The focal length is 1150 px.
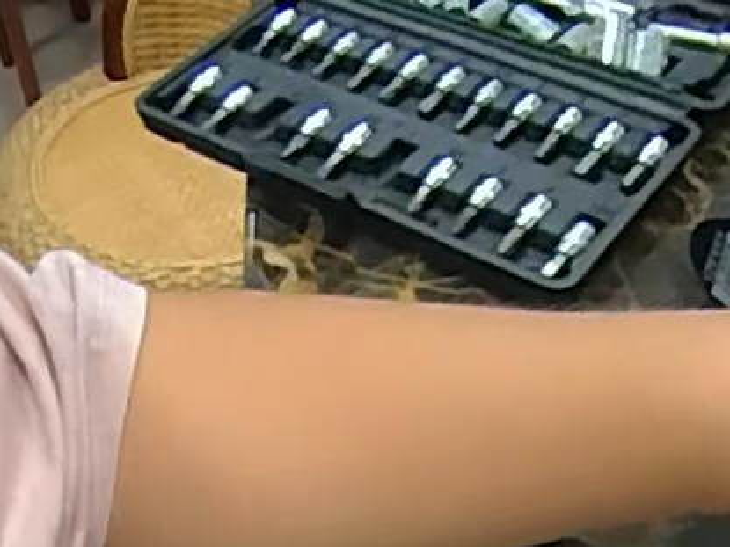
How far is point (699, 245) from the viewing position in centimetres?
42.4

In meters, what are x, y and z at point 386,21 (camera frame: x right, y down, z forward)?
(0.010, -0.126, 0.579)

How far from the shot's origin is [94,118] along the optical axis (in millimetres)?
1352

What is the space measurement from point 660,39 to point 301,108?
6.72 inches

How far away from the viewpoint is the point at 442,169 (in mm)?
489

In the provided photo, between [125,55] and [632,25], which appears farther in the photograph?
[125,55]

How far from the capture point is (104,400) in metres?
0.318

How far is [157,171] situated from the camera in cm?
132.9

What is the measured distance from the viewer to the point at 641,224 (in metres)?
0.475

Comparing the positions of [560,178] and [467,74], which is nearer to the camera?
[560,178]

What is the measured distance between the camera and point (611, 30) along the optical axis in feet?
1.823

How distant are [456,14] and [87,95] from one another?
0.884 m

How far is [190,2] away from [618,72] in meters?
0.985

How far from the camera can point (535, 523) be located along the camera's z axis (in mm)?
317

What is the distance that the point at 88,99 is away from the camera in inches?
53.80

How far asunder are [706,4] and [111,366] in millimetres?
389

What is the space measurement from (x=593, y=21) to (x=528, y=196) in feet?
0.439

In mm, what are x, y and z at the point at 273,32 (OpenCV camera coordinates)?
(-46, -121, 576)

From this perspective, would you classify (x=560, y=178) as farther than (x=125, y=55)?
No

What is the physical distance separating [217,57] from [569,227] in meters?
0.199

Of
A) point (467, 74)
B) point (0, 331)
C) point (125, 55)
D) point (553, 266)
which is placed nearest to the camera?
point (0, 331)

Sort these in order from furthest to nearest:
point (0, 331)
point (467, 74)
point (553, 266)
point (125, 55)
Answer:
point (125, 55) → point (467, 74) → point (553, 266) → point (0, 331)

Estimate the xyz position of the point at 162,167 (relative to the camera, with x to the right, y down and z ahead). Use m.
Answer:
(-0.236, -0.123, 1.325)
